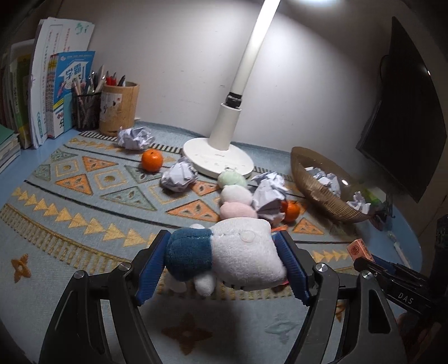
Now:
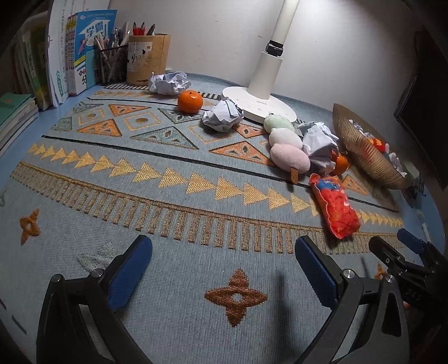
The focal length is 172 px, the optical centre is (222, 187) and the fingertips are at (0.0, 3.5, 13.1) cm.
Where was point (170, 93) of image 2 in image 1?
[136, 148]
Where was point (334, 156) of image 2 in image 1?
[285, 206]
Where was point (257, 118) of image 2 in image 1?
[213, 174]
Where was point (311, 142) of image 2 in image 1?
[259, 197]
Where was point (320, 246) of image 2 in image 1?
[263, 292]
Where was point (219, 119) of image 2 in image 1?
[174, 182]
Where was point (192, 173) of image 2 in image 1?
[150, 234]
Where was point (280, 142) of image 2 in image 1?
[230, 200]
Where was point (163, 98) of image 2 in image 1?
[129, 154]
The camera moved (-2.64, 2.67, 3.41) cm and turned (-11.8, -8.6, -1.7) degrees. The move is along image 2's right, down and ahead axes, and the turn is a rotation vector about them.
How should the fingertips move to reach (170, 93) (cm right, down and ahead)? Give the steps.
Same point in image 1: (136, 148)
Lens distortion: too large to triangulate
Estimated depth ≈ 26.4 cm
Right of the camera ≈ -9.1 cm
Down from the camera ≈ -16.6 cm
Offset = (right, down, depth) - fingertips = (-9.1, -16.6, 26.4) - (0.0, 3.5, 13.1) = (-9.1, -20.1, 13.3) cm
If I closed now, would that point be between the fingertips? no
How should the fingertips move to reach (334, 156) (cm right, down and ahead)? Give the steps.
Same point in image 1: (285, 206)
Lens distortion: too large to triangulate
Estimated depth ≈ 20.9 cm
Right of the camera ≈ 16.3 cm
Down from the camera ≈ -4.4 cm
Offset = (right, down, depth) - fingertips = (16.3, -4.4, 20.9) - (0.0, 3.5, 13.1) = (16.3, -7.9, 7.8) cm
If I closed now, would that point be between the fingertips? no
